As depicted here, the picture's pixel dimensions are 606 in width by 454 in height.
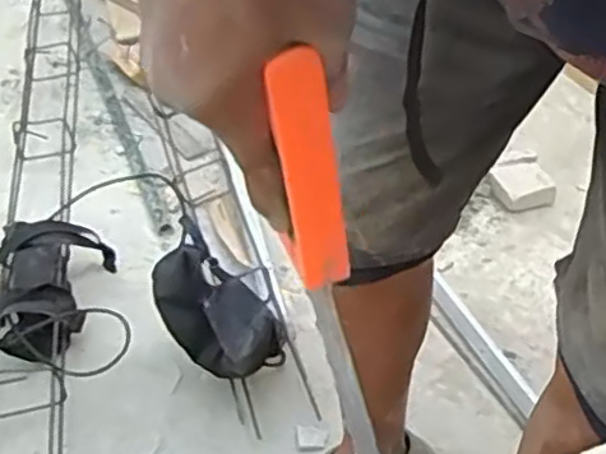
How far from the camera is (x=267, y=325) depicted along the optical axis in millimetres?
1050

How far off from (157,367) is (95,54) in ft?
3.38

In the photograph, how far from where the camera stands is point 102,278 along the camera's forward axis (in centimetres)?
137.8

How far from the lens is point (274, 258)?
4.537 ft

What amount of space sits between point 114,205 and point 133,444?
1.804 ft

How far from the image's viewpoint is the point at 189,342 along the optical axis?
3.686ft

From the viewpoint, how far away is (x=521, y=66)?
55.3 centimetres

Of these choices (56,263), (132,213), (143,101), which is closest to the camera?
(56,263)

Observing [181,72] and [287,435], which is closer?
[181,72]

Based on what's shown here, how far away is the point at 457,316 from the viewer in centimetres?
130.9

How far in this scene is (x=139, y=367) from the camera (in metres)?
1.20

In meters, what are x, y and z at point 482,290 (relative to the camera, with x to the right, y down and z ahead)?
(0.320, 0.113, 1.361)

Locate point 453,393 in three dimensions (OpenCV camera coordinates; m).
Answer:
(0.231, 0.255, 1.170)

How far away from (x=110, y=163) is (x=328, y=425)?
2.715ft

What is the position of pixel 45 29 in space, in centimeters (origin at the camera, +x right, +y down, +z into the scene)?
(-67.1, -51.4, 207.8)

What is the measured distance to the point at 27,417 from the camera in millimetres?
1134

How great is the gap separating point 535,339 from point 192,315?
0.57 metres

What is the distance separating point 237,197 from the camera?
1.49 meters

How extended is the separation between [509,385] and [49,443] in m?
0.68

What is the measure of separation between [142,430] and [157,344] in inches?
5.91

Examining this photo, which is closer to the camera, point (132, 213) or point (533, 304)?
point (533, 304)

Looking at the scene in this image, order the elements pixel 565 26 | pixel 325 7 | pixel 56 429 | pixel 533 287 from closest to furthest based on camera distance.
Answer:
1. pixel 565 26
2. pixel 325 7
3. pixel 56 429
4. pixel 533 287

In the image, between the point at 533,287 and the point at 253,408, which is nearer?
the point at 253,408
